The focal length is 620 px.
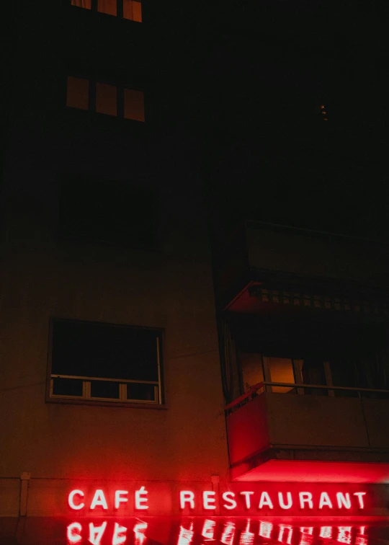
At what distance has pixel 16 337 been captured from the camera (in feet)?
40.1

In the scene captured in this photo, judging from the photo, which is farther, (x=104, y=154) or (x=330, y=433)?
(x=104, y=154)

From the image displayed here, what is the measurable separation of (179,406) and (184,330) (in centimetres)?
180

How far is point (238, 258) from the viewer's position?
14766mm

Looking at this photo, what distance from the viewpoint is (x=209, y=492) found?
1207 centimetres

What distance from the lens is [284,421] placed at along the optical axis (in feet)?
39.9

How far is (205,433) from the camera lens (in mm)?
12766

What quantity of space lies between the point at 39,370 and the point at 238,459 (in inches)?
171

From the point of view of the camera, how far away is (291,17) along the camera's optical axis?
1859cm

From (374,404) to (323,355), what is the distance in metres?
2.80

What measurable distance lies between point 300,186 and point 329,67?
410cm

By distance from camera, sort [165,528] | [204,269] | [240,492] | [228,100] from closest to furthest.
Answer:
[165,528]
[240,492]
[204,269]
[228,100]

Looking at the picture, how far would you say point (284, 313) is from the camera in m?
15.5

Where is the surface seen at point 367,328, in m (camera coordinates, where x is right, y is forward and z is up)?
(4.49, 16.17, -1.45)

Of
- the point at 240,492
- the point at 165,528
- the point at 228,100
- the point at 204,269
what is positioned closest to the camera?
the point at 165,528

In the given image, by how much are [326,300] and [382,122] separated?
23.6 feet

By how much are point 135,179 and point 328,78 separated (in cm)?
732

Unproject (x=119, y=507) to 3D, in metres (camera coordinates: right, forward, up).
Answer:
(-1.37, 11.30, -4.28)

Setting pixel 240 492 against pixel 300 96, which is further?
pixel 300 96

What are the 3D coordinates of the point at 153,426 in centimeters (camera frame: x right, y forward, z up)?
(-81, 1239, -307)

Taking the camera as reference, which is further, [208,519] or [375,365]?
[375,365]

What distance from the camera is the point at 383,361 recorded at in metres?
15.6

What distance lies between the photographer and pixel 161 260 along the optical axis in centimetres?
1468
